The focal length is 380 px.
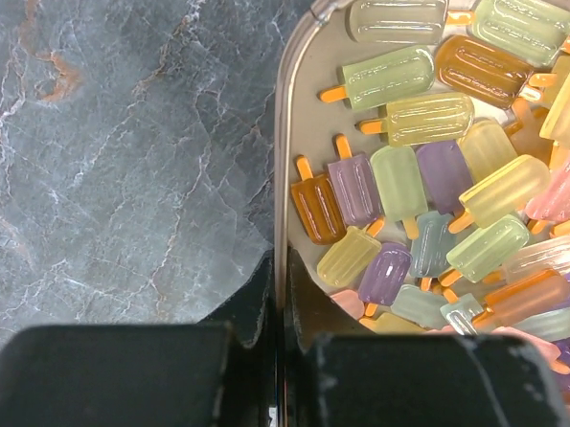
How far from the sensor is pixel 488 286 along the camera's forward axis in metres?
0.152

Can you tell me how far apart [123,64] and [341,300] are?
120 millimetres

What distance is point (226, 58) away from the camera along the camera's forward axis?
0.121m

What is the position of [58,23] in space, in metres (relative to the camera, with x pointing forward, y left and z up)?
(0.119, 0.072, 0.061)

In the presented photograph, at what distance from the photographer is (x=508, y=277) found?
15.0 centimetres

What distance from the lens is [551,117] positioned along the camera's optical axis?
0.125m

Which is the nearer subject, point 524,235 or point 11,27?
point 11,27

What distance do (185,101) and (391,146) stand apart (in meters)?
0.073

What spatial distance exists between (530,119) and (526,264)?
5.8 cm

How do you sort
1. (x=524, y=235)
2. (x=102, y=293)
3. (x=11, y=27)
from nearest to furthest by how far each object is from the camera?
(x=11, y=27), (x=524, y=235), (x=102, y=293)

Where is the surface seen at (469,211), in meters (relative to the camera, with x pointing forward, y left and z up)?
(0.140, -0.070, 0.001)

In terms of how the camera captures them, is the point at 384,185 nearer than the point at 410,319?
Yes

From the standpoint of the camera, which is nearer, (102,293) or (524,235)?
(524,235)

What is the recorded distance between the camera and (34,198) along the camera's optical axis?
5.88 inches

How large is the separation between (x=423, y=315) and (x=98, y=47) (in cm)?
15.9

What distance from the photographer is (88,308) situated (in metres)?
0.176

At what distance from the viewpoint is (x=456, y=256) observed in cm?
14.8

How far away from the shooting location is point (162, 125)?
13.3cm

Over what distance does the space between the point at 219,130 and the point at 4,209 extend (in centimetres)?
9.8

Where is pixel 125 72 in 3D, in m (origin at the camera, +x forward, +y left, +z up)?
(0.124, 0.053, 0.047)

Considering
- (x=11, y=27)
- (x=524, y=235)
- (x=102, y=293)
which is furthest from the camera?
(x=102, y=293)

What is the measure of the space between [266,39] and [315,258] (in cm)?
8.2

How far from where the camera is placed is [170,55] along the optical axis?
0.121 meters
